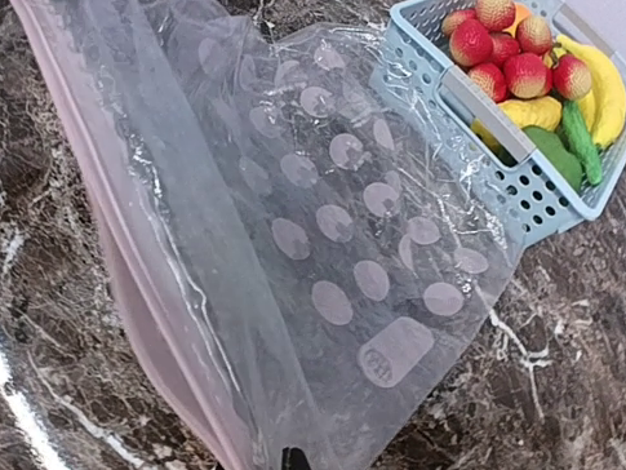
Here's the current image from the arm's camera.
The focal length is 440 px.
Pixel x=12, y=227 has a depth from the camera of 237 millimeters.
Pixel x=80, y=231 has a depth from the camera of 250 millimeters.
Pixel x=555, y=284 has a depth from the camera of 337 millimeters.
Pixel x=470, y=205 has a depth from the camera of 332 millimeters.
Pixel x=39, y=349 has a depth from the camera of 214 millimeters.
